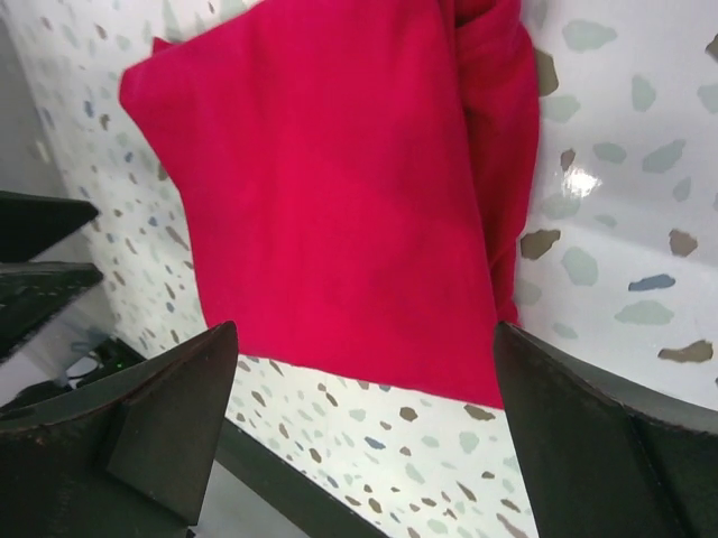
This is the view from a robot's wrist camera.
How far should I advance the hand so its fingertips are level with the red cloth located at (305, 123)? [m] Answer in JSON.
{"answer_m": 0.101}
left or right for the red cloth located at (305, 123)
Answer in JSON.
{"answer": "left"}
